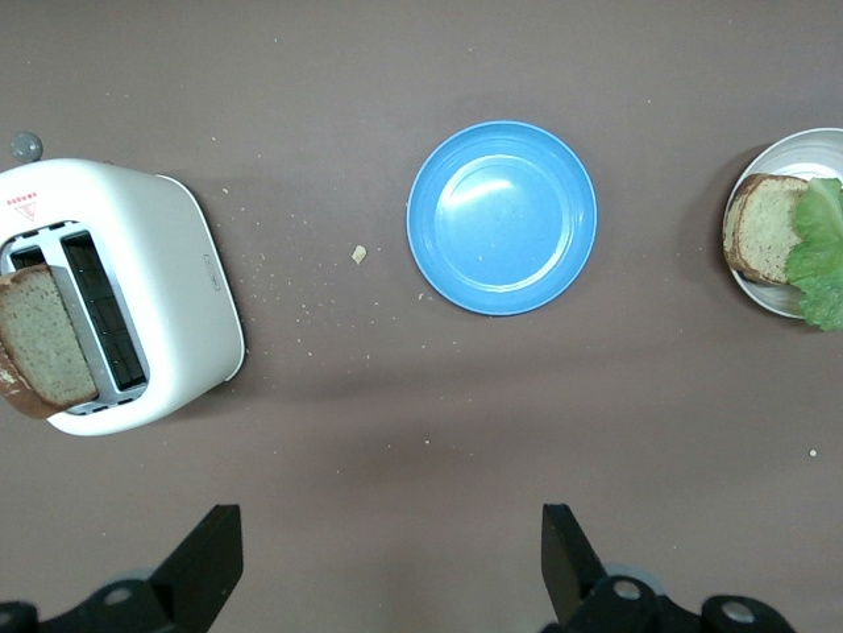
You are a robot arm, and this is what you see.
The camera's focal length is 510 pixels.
Question: What's the fingertip-to-target distance if the target is the toaster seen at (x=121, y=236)?
a: 58.3cm b: 34.9cm c: 97.3cm
Answer: b

Question: What's the fingertip-to-target distance if the target is the blue plate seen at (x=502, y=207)?
a: 42.8cm b: 87.2cm
Answer: a

